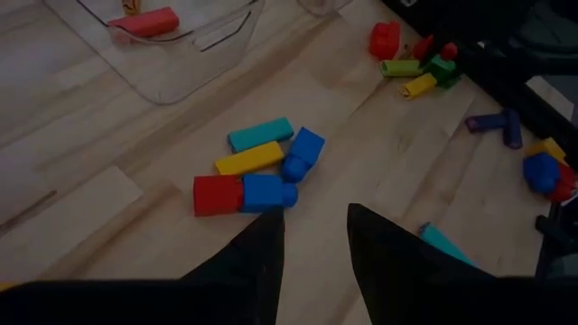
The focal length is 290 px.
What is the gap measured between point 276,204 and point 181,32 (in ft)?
0.851

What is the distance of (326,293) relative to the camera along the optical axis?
0.986 ft

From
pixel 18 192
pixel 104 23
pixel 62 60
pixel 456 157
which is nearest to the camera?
pixel 18 192

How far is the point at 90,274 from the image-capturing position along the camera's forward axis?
9.64 inches

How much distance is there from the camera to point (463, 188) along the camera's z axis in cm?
42.2

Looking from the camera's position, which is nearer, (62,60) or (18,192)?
(18,192)

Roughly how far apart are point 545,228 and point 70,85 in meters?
0.649

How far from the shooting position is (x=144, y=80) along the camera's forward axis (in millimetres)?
331

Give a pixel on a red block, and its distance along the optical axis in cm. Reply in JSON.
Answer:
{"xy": [217, 195], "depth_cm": 27.5}

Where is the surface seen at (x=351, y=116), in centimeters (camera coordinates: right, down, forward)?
(8.5, -6.9, 40.9)

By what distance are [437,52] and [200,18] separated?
382 millimetres

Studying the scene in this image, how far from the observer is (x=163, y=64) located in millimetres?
348

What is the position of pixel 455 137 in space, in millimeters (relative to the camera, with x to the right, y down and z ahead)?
(261, -44, 461)

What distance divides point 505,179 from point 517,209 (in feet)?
0.164

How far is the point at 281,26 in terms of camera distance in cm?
43.7

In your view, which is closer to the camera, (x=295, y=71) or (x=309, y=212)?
(x=309, y=212)

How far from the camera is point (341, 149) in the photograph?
0.381 metres

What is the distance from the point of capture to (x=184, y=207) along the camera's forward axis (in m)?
0.291
